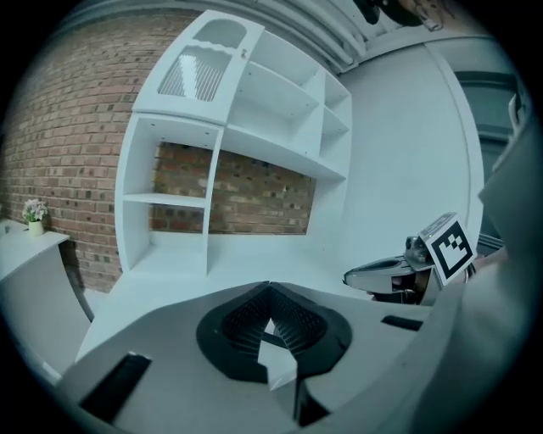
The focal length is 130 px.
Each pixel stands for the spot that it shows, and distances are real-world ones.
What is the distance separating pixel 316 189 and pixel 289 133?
42.9 cm

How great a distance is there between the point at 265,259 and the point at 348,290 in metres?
0.400

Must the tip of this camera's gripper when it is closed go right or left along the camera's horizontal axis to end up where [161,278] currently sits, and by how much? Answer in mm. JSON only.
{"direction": "left", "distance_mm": 363}

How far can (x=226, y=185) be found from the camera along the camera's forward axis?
0.677 m

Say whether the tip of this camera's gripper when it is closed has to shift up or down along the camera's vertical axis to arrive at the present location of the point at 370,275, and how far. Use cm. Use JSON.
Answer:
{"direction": "down", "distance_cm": 3.0}

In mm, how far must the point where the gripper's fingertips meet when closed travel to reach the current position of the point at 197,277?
411

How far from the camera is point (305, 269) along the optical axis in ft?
1.917

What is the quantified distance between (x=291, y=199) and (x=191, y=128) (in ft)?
2.436

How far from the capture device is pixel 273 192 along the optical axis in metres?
0.838

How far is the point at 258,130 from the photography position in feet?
2.045

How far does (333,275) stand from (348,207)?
0.406 meters

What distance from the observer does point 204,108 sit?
280 millimetres

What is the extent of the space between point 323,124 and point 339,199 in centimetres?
48.6

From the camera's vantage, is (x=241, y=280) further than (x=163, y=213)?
No

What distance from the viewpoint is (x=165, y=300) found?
0.811 ft

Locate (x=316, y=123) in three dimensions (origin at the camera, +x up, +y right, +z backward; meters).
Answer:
(0.464, 0.222, -0.532)

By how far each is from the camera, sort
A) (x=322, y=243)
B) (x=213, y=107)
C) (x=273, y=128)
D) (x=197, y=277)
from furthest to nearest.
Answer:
(x=322, y=243) > (x=273, y=128) > (x=197, y=277) > (x=213, y=107)

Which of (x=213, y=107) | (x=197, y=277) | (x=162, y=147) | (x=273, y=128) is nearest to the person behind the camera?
(x=213, y=107)

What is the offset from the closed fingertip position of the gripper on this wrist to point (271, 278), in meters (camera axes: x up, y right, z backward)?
(-0.188, -0.011, -0.361)

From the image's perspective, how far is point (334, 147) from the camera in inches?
29.30

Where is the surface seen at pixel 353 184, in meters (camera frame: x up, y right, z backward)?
(0.195, 0.488, -0.681)

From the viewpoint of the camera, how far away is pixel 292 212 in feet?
3.121

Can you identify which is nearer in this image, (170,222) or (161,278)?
(161,278)

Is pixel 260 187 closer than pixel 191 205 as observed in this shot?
No

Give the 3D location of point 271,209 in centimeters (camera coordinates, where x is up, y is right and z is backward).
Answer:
(4.7, -0.6, -85.4)

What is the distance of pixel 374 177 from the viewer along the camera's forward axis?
0.578 metres

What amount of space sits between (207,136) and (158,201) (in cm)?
27.1
